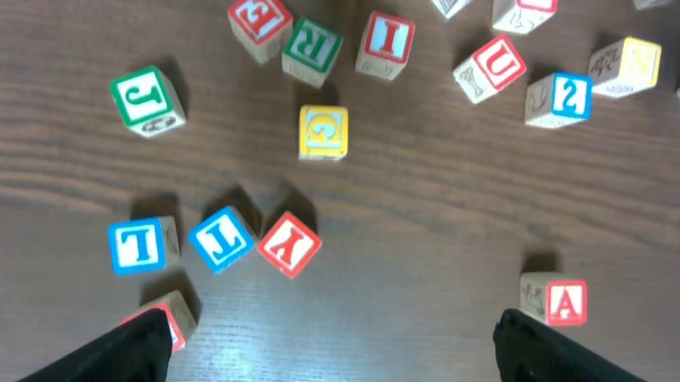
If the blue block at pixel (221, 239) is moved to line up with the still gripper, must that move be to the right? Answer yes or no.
Yes
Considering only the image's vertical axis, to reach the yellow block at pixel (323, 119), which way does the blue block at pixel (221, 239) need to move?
Up
